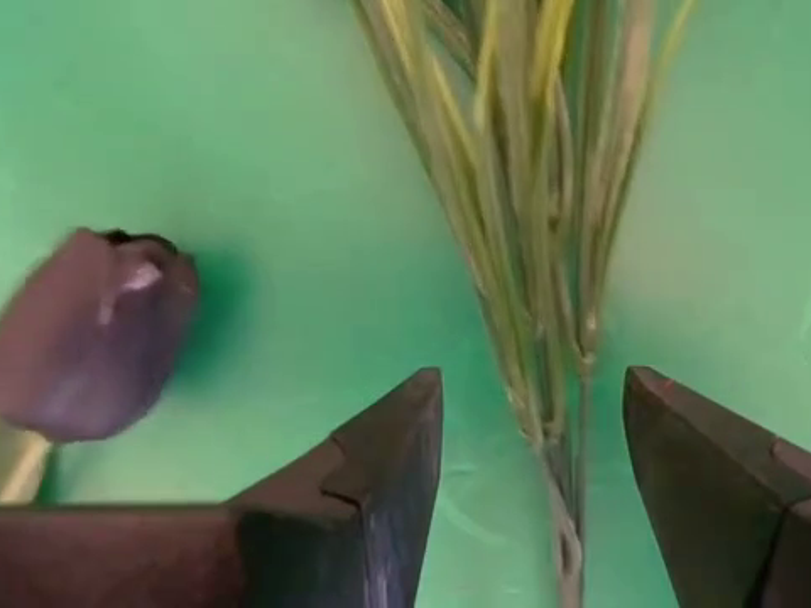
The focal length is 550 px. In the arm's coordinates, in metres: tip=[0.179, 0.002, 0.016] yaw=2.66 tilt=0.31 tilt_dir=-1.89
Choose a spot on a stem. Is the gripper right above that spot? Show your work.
Stem: at (2, 475)
Spot straight below the gripper: (533, 384)
Gap right in the image ~ -0.125 m
Gap up in the image ~ -0.025 m
Image right, in the arm's axes = (cos(yaw), sin(yaw)) = (cos(2.66), sin(2.66)) = (-0.886, 0.463)
Image up, in the arm's axes = (-sin(yaw), cos(yaw)) = (-0.463, -0.886)
Move = gap right * image right + gap up * image up = -0.125 * (-0.886, 0.463) + (-0.025) * (-0.463, -0.886) = (0.122, -0.036) m
Goal = tip + move = (0.179, 0.002) + (0.122, -0.036) = (0.301, -0.034) m
Length of the move = sqrt(0.122**2 + (-0.036)**2) = 0.127 m
Lined up (within 0.02 m)? 0.127 >= 0.02, so no
